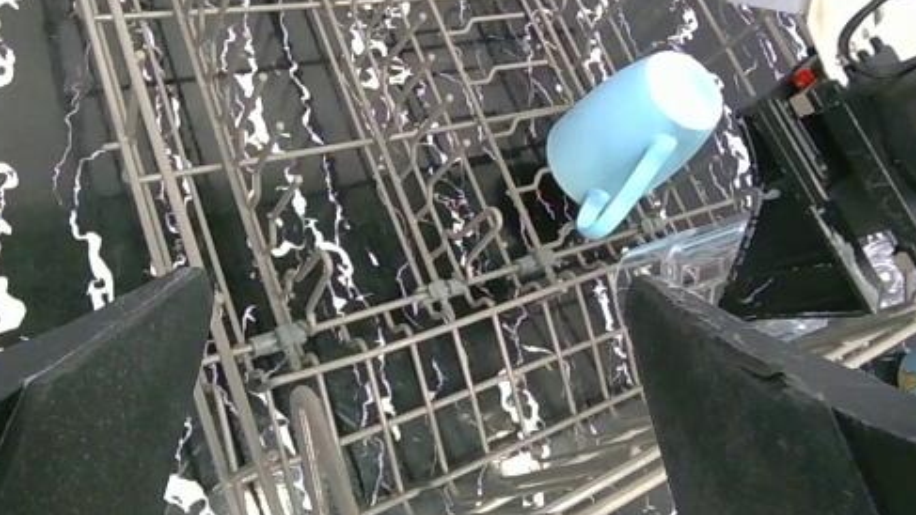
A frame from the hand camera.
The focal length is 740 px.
### If the camera pans left, does the handle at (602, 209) leave the frame earlier or later than whatever is at the centre right now?
earlier

### Suppose you stand behind the camera facing the same way. Which shoulder, left or right, is the light blue mug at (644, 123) closer to?
right

### Treating the picture as a map oriented with south at the top, which is further south: the light blue mug or the handle?
the light blue mug

### If you were aiming the camera, would you swing it right or left to put the handle dead centre?
right

